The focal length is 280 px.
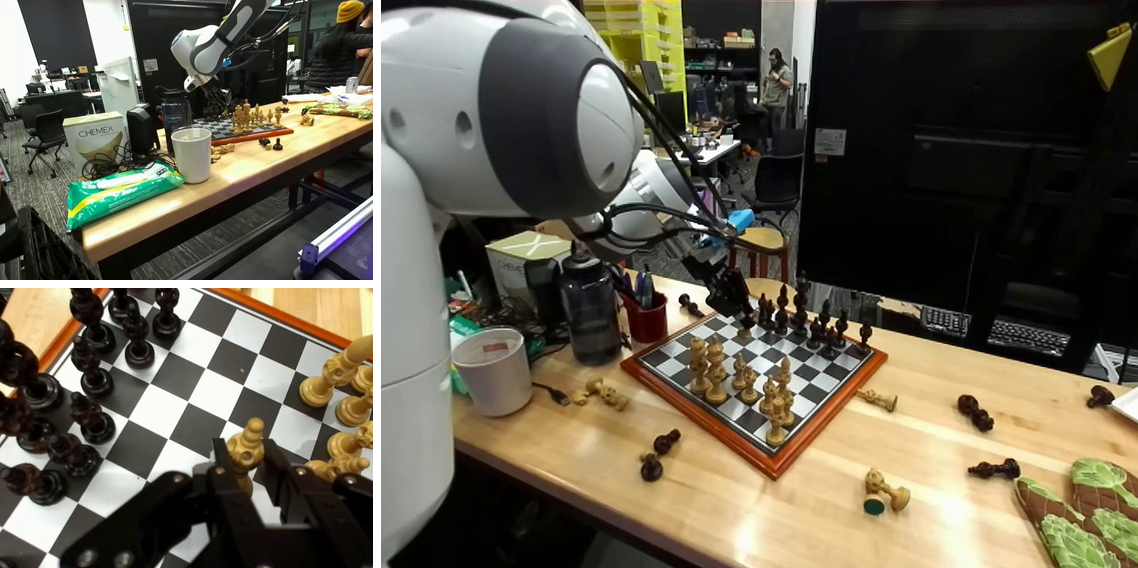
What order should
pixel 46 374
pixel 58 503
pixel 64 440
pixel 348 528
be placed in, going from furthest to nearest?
pixel 46 374, pixel 58 503, pixel 64 440, pixel 348 528

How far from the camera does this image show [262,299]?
32.9 centimetres

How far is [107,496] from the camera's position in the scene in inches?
9.08

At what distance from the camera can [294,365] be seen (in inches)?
10.98

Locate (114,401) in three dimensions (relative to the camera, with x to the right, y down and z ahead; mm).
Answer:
(-65, -24, 258)

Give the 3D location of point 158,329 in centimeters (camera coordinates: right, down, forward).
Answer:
(-2.7, -9.4, 27.4)

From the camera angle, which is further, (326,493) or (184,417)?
(184,417)

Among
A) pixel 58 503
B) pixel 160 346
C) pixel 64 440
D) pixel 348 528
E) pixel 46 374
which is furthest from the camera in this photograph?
pixel 160 346

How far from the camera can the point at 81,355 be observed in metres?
0.208

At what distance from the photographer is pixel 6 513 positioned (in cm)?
22.3

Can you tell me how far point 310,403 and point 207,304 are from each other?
0.483ft

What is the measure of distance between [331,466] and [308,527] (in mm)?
124

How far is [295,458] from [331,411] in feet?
0.199

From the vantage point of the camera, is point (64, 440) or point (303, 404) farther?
point (303, 404)

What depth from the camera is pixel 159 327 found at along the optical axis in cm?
27.3

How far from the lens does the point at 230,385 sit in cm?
26.9

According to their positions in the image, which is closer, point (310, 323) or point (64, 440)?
point (64, 440)

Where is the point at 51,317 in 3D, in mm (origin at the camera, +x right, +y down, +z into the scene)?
(-140, -115, 300)

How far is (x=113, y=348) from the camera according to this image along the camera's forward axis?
27.3 centimetres

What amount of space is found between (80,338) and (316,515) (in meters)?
0.181

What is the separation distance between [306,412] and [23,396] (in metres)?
0.248

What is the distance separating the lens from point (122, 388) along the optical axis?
0.262 m

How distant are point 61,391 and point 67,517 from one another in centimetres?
10.8
